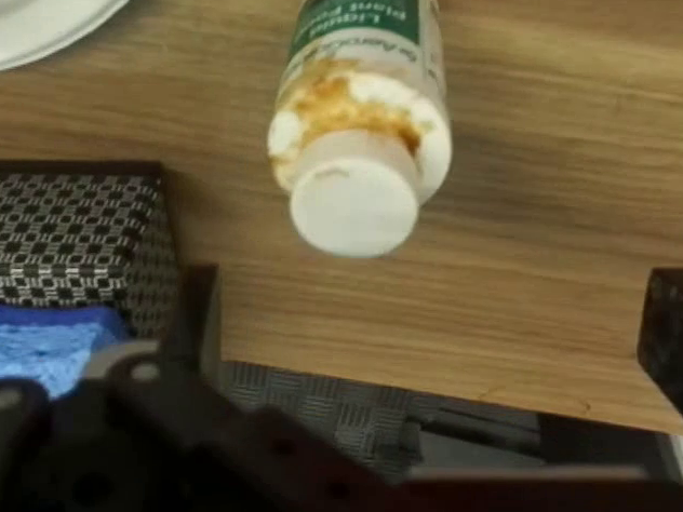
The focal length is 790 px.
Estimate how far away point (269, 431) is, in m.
0.094
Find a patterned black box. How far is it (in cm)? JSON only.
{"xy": [14, 232], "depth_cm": 24.7}
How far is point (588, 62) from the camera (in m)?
0.241
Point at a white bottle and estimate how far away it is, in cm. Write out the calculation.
Pixel: (360, 144)
Edge pixels: (274, 114), (443, 98)
Span in the image = sqrt((443 - 274)^2 + (114 - 98)^2) = 170 px
Physical span ≈ 3.8 cm
Distance = focal length * physical span / span in the image = 790 * 3.8 / 170 = 17.7 cm
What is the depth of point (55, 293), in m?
0.239
